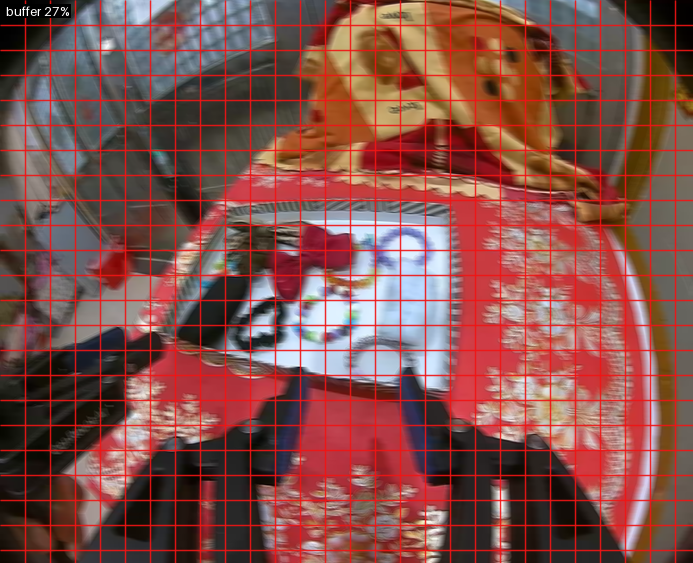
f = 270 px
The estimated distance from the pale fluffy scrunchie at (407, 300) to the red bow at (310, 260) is 0.133 m.
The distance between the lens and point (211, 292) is 0.282 m.
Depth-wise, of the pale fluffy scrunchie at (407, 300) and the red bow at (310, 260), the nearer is the pale fluffy scrunchie.
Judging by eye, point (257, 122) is 0.671 m from the camera.
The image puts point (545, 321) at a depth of 0.240 m.
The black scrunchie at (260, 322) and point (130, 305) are 2.044 m apart.
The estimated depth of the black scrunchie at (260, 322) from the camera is 0.292 m.
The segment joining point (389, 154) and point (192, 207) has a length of 1.116 m.
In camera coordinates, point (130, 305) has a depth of 1.565 m.
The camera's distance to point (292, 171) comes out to 0.472 m.
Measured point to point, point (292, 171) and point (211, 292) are 0.320 m apart.
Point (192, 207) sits 1.093 m from the camera.
